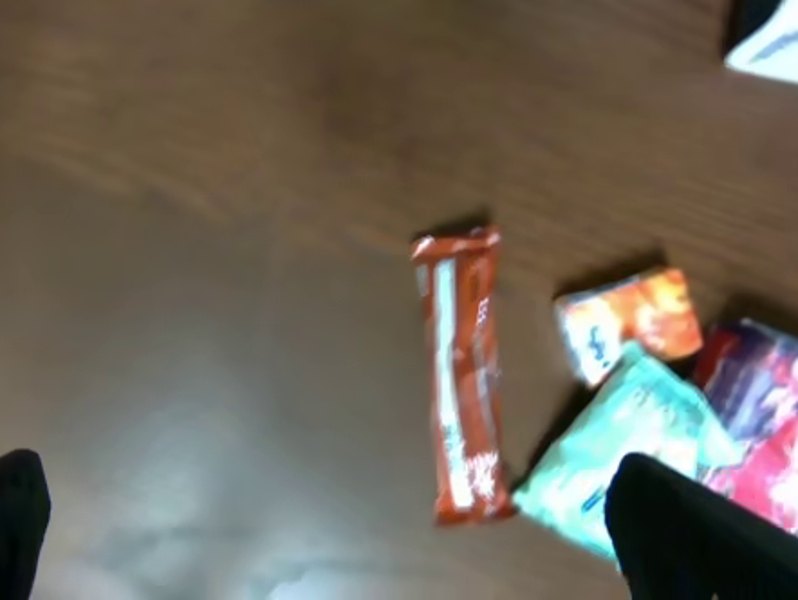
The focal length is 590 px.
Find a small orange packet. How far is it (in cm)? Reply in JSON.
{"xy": [629, 317], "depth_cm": 34.6}
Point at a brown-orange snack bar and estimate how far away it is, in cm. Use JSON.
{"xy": [461, 375], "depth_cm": 35.5}
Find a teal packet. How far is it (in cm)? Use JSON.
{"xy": [629, 416], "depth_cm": 33.1}
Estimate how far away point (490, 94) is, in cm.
37.6
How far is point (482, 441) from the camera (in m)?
0.360
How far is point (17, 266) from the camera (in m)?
0.360
